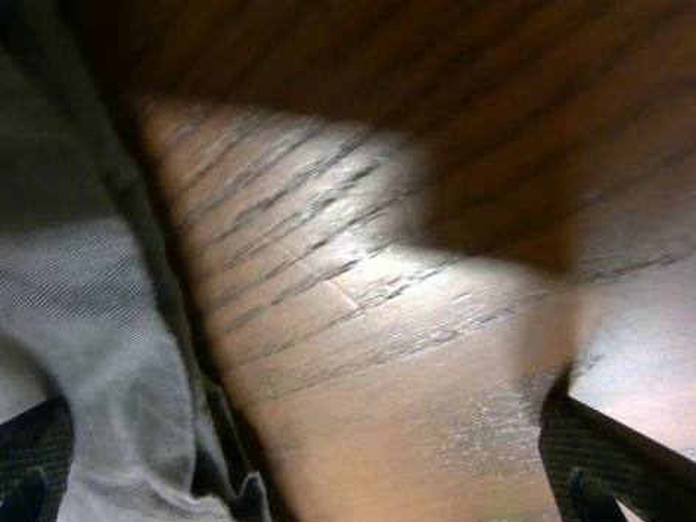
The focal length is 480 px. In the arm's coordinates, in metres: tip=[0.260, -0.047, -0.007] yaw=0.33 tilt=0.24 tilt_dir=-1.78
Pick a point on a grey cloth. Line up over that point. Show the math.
Grey cloth: at (9, 308)
Spot straight below the gripper: (307, 397)
Offset right in the image ~ -0.054 m
Offset up in the image ~ 0.026 m
Image right, in the arm's axes = (cos(yaw), sin(yaw)) = (cos(0.33), sin(0.33)) = (0.946, 0.324)
Image up, in the arm's axes = (-sin(yaw), cos(yaw)) = (-0.324, 0.946)
Move = offset right * image right + offset up * image up = -0.054 * (0.946, 0.324) + 0.026 * (-0.324, 0.946) = (-0.060, 0.007) m
Target = tip + move = (0.260, -0.047) + (-0.060, 0.007) = (0.200, -0.040) m
Distance to move = sqrt((-0.060)**2 + 0.007**2) = 0.060 m
Lined up before moving (within 0.02 m)? 0.060 >= 0.02, so no
